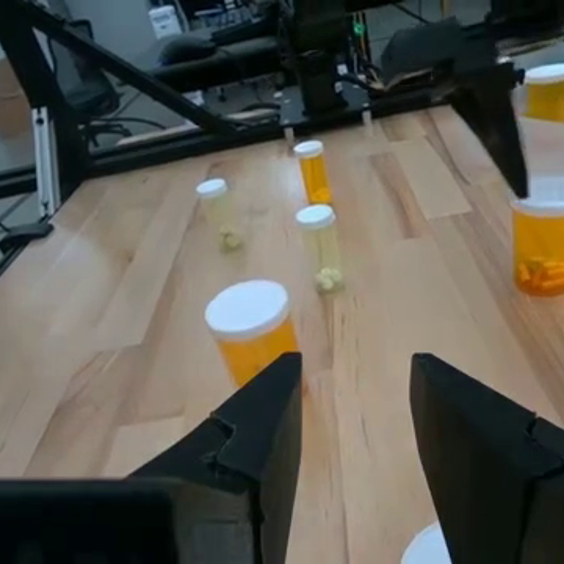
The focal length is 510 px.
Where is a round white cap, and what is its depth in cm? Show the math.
Position in the image: (249, 306)
Opposite edges: (207, 323), (287, 296)
Apparent size = √((287 - 207)² + (323 - 296)²) = 84 px
Actual size ≈ 4.3 cm
Depth = focal length · actual size / apparent size = 510 · 4.3 / 84 = 26.1 cm
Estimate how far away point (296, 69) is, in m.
0.670
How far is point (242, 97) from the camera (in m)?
0.841
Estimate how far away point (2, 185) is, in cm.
73.0
